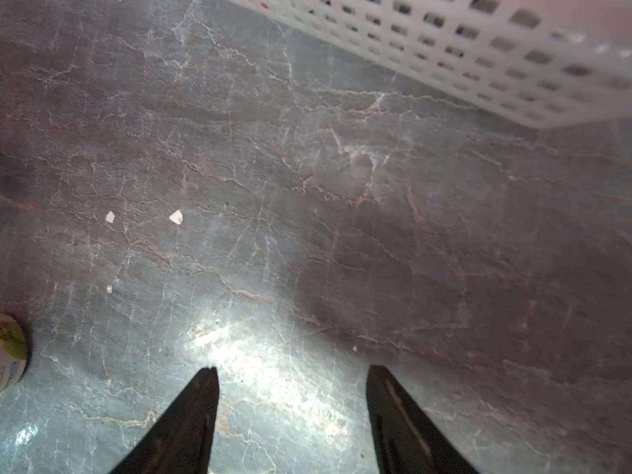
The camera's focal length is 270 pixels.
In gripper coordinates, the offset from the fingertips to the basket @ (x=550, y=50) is seven centimetres right, ten centimetres up and three centimetres forward.
